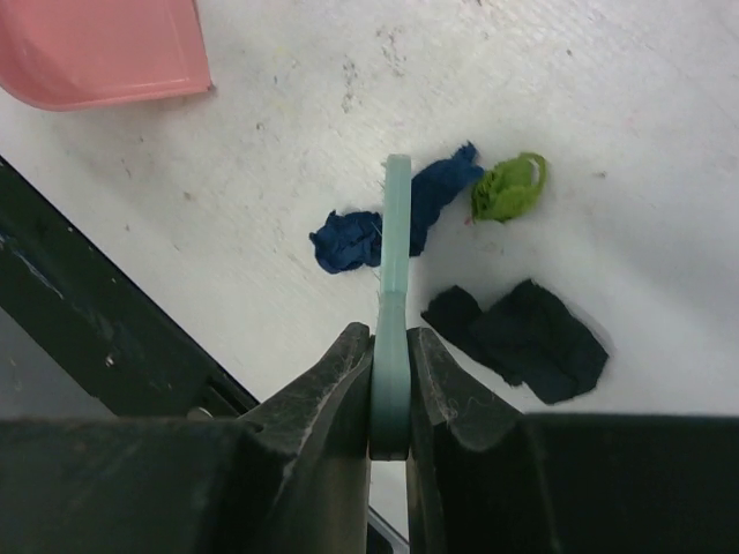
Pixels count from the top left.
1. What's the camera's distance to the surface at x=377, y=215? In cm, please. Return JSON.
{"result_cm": 30.9}
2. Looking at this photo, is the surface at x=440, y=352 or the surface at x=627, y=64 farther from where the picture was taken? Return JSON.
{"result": "surface at x=627, y=64"}
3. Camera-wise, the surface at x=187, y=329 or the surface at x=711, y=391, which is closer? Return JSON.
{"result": "surface at x=711, y=391"}
